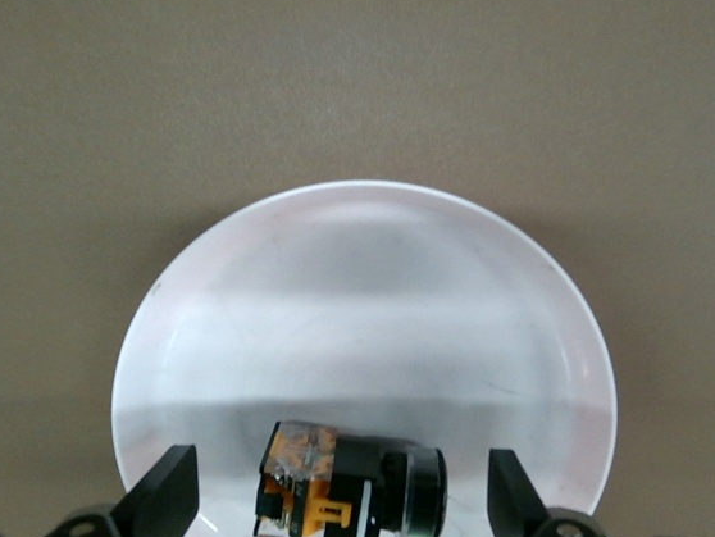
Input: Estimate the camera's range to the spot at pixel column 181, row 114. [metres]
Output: The spot at pixel column 181, row 114 has a depth from the camera of 0.183 meters.
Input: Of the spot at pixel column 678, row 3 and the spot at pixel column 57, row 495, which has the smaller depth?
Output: Comparing the spot at pixel column 678, row 3 with the spot at pixel column 57, row 495, the nearer to the camera is the spot at pixel column 678, row 3.
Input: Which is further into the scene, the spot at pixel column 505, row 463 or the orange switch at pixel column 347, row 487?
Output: In terms of distance to the camera, between the spot at pixel column 505, row 463 and the orange switch at pixel column 347, row 487 the larger belongs to the orange switch at pixel column 347, row 487.
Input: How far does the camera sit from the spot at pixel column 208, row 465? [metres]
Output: In this image, the depth of the spot at pixel column 208, row 465 is roughly 0.201 meters.
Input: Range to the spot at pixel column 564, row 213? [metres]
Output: The distance between the lens and the spot at pixel column 564, row 213 is 0.184 meters.
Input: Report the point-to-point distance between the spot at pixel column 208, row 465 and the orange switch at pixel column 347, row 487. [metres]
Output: The distance from the spot at pixel column 208, row 465 to the orange switch at pixel column 347, row 487 is 0.066 meters.
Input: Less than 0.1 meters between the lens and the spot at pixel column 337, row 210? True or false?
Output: False.
